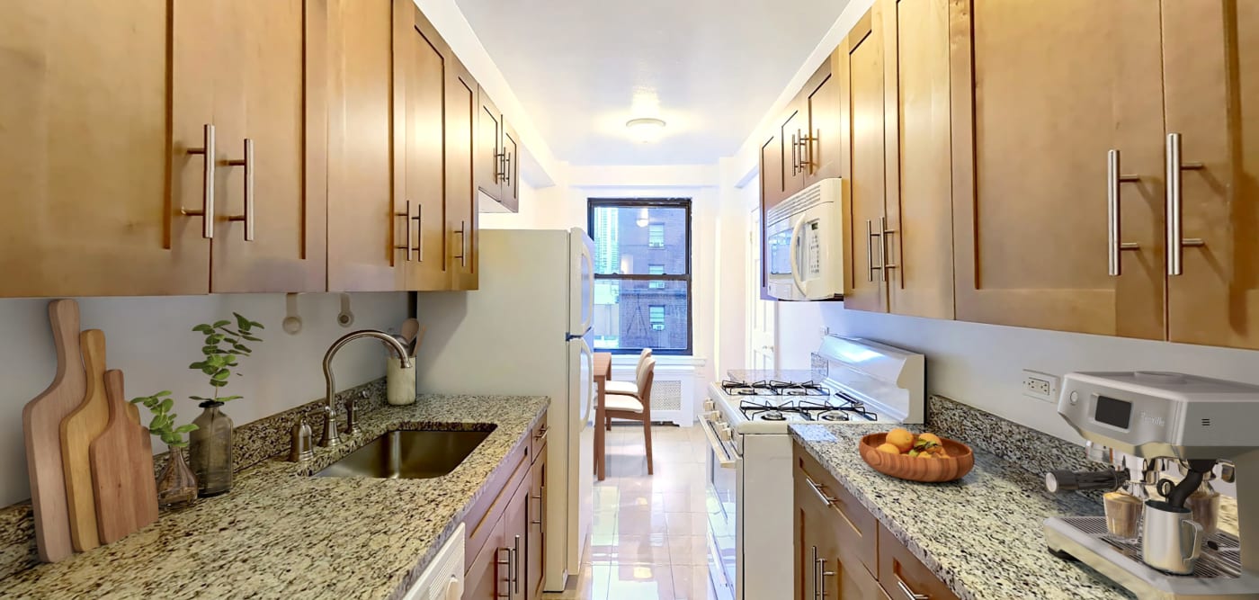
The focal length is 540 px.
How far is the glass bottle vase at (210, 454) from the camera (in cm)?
120.0
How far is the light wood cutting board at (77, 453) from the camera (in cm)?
93.7
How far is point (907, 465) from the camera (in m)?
1.354
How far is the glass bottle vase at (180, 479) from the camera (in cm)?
111.2
